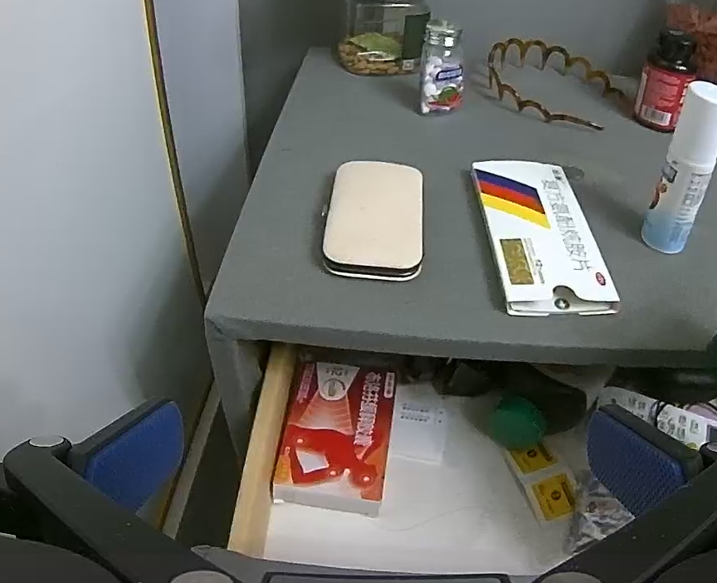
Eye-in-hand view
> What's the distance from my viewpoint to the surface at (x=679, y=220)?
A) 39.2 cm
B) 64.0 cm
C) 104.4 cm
A) 39.2 cm
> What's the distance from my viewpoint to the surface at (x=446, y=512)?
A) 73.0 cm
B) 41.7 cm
B) 41.7 cm
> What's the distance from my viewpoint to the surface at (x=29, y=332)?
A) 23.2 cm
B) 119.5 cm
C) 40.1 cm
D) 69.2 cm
C) 40.1 cm
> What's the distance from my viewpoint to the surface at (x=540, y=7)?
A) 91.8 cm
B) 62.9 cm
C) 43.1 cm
B) 62.9 cm
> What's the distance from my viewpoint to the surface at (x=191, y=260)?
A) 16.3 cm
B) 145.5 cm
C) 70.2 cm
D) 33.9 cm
C) 70.2 cm
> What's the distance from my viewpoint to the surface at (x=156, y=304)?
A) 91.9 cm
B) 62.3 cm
B) 62.3 cm
